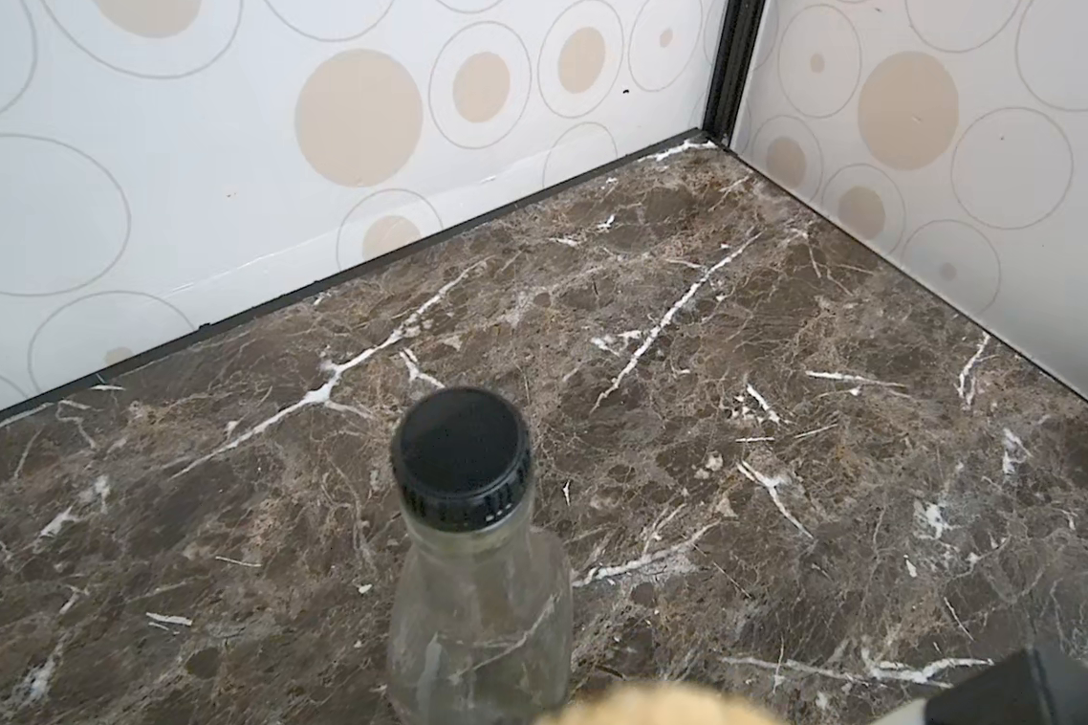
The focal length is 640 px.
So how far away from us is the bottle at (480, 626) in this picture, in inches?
Roughly 7 in.
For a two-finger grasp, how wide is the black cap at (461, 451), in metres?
About 0.03 m.
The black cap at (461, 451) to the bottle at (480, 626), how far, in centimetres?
6 cm
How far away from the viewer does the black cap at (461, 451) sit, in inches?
Close to 5 in.
